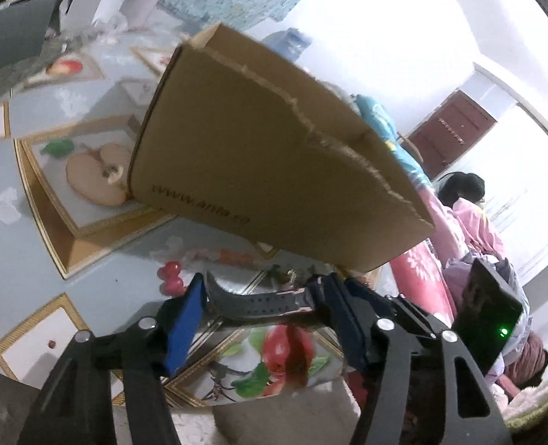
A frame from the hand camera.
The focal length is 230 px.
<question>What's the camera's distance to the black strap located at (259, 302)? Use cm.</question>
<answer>~15 cm</answer>
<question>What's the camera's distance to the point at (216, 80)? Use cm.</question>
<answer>~9 cm</answer>
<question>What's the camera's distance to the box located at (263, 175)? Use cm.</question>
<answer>~14 cm</answer>
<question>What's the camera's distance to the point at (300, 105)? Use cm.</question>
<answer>~31 cm</answer>
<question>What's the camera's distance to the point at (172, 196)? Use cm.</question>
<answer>~15 cm</answer>
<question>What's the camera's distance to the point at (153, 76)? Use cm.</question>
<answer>~25 cm</answer>
